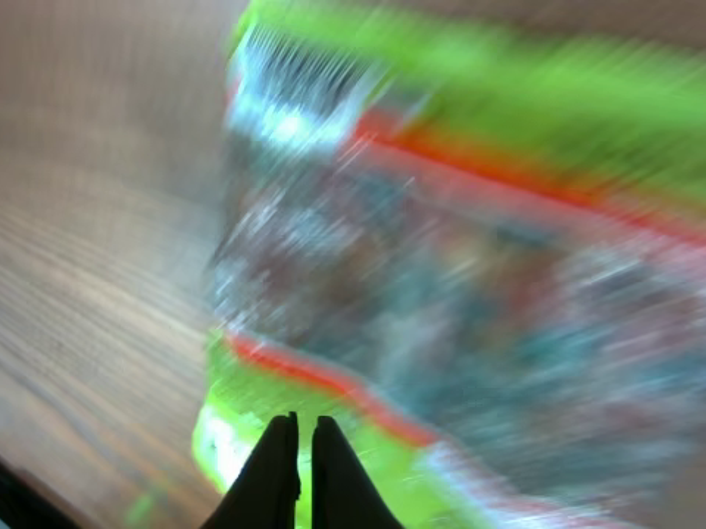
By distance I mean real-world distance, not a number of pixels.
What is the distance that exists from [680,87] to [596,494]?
0.347 feet

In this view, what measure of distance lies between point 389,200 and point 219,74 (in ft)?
0.21

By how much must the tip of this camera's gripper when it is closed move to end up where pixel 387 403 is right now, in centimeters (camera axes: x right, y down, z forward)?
(2.1, 1.0, 6.1)

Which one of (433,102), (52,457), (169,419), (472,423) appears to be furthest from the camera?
(52,457)

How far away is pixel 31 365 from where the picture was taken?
0.850 feet

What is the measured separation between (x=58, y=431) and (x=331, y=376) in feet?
0.71

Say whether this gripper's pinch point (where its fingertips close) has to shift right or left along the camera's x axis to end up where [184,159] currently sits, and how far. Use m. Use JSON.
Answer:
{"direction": "left", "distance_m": 0.048}

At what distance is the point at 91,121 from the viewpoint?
171 mm

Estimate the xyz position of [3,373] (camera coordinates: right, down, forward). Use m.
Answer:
(-0.222, 0.070, 0.280)

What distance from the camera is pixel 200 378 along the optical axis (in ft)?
0.64

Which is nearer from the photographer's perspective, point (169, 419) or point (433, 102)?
point (433, 102)

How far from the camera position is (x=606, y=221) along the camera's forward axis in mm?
113

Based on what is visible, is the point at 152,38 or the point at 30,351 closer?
the point at 152,38

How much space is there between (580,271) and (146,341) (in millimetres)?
171

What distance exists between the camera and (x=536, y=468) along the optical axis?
0.14 m

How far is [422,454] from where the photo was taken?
15.6cm

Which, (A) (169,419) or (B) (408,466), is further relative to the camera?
(A) (169,419)

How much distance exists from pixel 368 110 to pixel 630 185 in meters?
0.06

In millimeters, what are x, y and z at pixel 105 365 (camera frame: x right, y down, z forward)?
(-123, 50, 225)

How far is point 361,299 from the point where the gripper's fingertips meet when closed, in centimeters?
5.9

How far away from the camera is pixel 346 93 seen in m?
0.13

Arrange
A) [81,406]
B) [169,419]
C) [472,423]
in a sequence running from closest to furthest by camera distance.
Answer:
[472,423], [169,419], [81,406]

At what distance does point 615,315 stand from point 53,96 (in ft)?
0.67

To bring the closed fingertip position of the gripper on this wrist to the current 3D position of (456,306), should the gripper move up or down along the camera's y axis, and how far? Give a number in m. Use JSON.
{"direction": "up", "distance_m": 0.023}

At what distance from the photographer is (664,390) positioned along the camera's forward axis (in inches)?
4.80

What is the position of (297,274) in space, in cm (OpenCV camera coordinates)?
(-1.8, 0.3, 15.3)

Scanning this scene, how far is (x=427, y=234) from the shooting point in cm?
13.1
